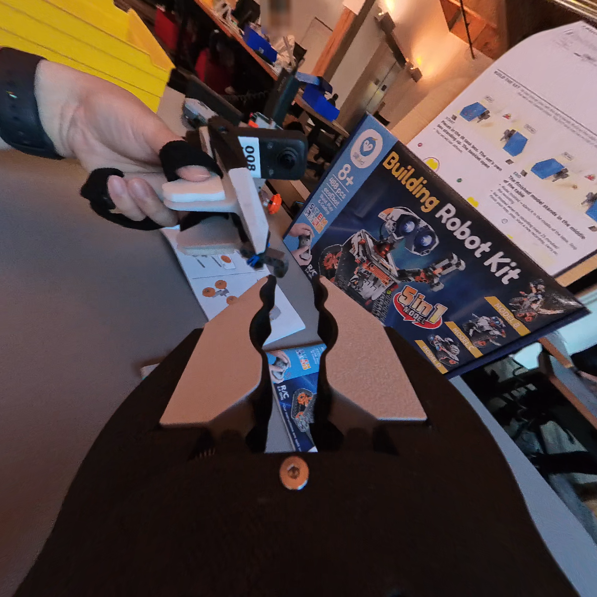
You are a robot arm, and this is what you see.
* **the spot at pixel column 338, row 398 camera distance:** 6.9 cm
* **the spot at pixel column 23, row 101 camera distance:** 17.3 cm
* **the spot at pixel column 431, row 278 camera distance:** 29.4 cm
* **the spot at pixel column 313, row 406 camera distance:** 26.8 cm
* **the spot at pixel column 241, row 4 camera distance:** 282.5 cm
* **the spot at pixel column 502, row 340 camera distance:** 25.7 cm
